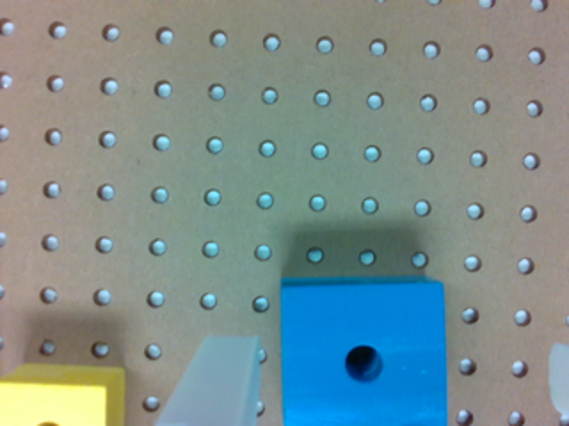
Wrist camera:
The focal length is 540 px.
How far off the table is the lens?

~26.2 cm

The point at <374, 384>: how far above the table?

~3.1 cm

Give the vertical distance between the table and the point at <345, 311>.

~3.1 cm

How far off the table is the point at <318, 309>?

~3.1 cm

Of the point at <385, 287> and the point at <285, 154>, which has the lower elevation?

the point at <285, 154>

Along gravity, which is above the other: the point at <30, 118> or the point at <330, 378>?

the point at <330, 378>

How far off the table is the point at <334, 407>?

~3.1 cm

